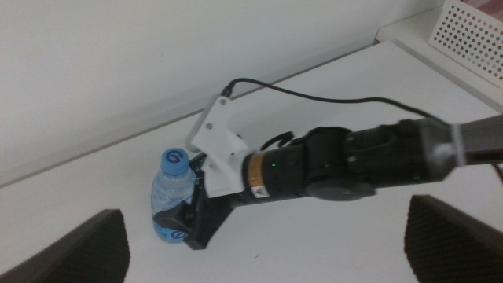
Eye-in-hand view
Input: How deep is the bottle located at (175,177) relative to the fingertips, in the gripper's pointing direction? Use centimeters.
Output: approx. 28.7 cm
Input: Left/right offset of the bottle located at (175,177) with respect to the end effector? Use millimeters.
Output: left: 96 mm
